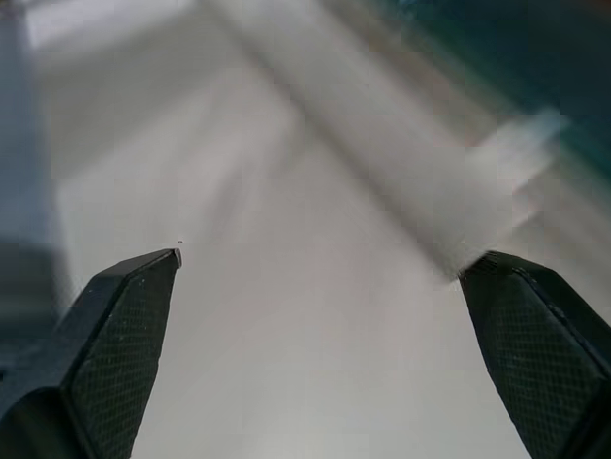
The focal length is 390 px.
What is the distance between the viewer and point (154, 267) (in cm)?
8.3

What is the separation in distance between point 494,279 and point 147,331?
0.072 meters

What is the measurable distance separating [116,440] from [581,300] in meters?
0.083

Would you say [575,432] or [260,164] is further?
[260,164]

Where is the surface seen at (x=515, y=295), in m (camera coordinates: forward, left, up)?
(0.075, -0.040, -0.012)

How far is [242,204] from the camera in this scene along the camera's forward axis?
20.9 cm

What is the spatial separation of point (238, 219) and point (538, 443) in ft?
0.525

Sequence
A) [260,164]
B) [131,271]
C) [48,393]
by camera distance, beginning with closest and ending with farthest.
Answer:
[48,393], [131,271], [260,164]

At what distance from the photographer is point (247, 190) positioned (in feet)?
0.701

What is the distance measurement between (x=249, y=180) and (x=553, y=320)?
0.174 meters

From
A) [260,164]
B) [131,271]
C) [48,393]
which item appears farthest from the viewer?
[260,164]

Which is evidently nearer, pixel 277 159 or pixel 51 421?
pixel 51 421

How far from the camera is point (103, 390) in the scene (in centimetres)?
6.1

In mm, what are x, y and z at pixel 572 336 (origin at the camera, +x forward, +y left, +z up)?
(61, -42, -17)

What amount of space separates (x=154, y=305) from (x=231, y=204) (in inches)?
5.10

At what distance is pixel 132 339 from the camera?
7.1 centimetres

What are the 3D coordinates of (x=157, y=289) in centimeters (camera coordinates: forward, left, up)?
(8.5, 3.2, -1.3)

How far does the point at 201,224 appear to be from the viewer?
20.2 cm

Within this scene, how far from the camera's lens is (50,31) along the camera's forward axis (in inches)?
10.89

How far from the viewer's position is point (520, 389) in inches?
2.87

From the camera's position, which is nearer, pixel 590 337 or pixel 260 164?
pixel 590 337

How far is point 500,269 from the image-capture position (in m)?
0.080
